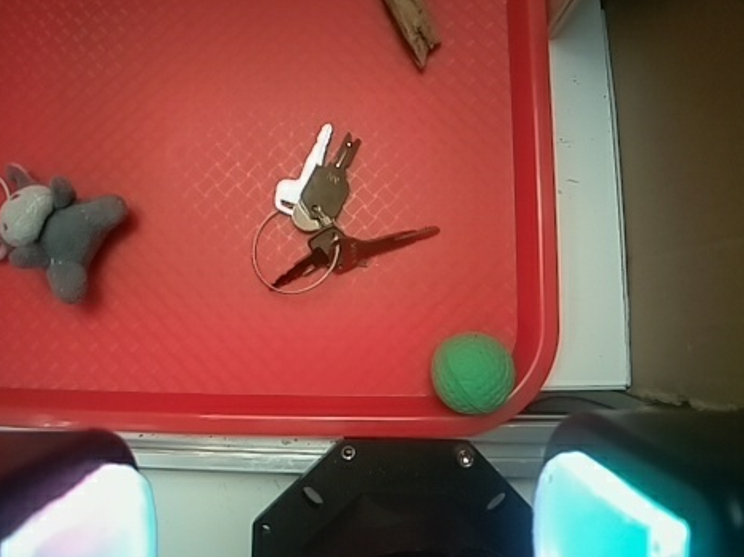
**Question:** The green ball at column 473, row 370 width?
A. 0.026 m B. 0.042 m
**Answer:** B. 0.042 m

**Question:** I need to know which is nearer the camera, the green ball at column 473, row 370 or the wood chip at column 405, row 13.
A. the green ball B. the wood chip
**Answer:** A. the green ball

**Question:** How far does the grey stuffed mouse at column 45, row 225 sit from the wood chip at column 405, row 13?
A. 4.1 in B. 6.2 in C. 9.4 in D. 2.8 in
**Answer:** C. 9.4 in

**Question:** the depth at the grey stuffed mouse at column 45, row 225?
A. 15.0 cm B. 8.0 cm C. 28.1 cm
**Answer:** C. 28.1 cm

